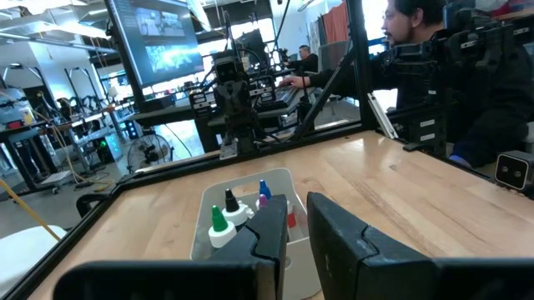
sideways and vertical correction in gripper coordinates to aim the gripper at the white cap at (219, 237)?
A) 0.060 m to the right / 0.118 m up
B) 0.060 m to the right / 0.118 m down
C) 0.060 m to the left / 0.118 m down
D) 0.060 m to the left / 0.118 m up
C)
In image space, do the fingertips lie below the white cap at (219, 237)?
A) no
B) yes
A)
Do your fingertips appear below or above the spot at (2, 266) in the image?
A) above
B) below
A)
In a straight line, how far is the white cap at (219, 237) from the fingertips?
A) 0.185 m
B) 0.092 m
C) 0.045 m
A)
